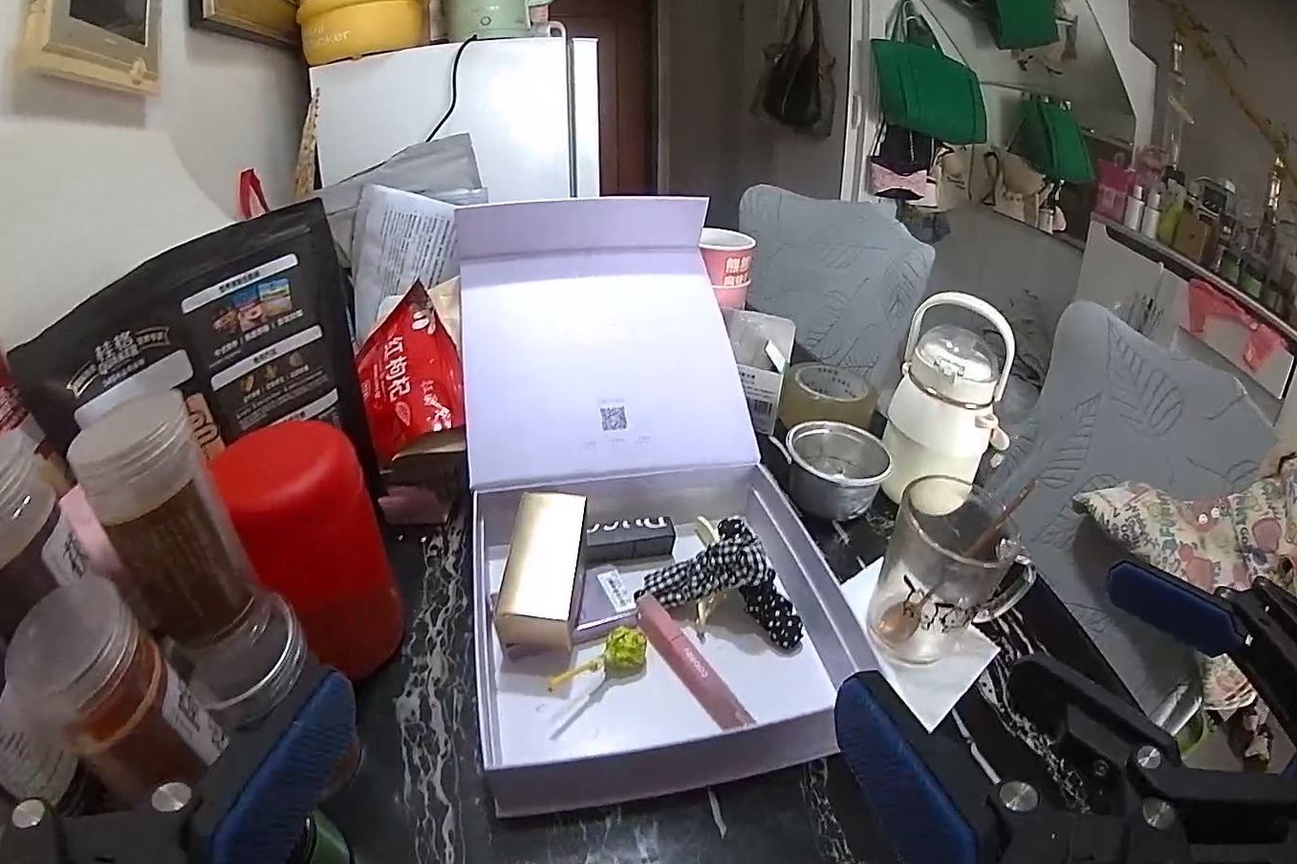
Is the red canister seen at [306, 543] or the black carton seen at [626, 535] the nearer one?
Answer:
the red canister
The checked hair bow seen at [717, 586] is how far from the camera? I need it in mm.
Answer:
373 mm
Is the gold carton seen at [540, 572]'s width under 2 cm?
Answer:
no
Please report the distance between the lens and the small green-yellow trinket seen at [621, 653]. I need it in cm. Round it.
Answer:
35 cm
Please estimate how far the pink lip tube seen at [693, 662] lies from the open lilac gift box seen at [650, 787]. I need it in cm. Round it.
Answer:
9 cm
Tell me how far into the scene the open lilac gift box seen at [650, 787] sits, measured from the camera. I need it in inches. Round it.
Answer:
11 in
